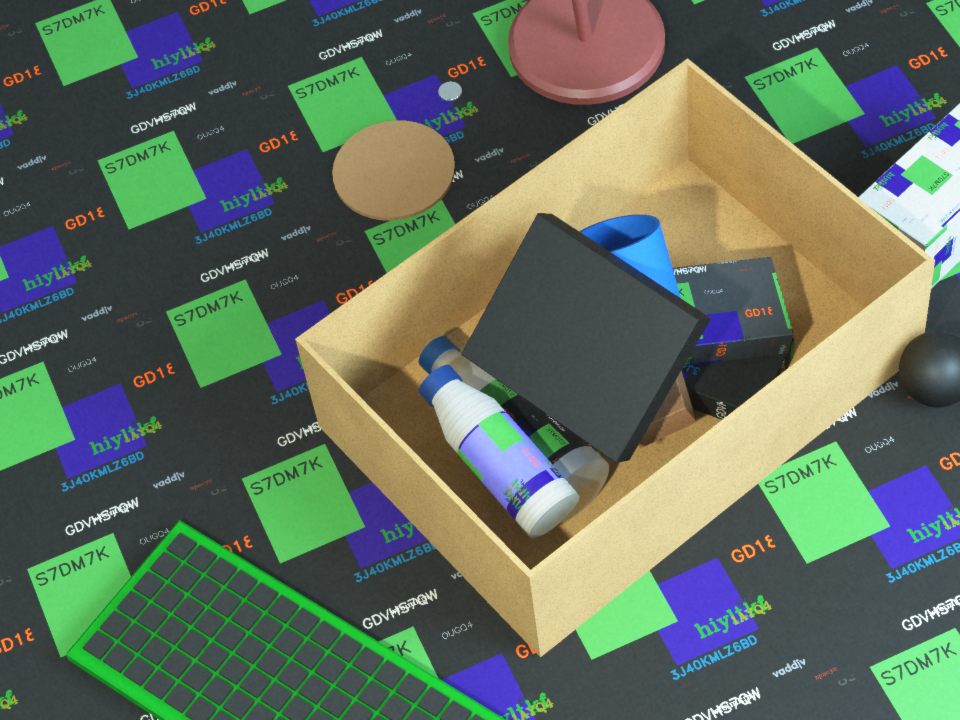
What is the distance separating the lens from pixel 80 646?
163.0 cm

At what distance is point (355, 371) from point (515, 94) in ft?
1.053

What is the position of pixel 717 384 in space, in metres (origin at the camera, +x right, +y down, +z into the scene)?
(0.176, 0.018, 1.688)

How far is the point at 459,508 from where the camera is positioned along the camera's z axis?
154.8cm

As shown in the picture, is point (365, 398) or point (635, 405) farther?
point (365, 398)

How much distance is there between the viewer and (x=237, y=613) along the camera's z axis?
64.20 inches

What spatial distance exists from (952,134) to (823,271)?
14.3 cm

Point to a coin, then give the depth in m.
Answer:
[450,91], 1.900 m

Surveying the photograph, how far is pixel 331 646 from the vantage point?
1.613 meters

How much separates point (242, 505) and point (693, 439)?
1.115ft

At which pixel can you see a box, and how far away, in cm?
[736, 309], 168.4 cm

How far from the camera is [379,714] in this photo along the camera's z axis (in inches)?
62.27

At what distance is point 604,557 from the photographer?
1.572 meters

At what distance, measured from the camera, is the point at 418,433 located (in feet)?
5.635

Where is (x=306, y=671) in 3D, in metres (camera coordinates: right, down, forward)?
(-0.122, 0.219, 1.601)

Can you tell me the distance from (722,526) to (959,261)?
0.299 metres

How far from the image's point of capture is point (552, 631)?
159.5 centimetres

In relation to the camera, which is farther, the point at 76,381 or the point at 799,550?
the point at 76,381
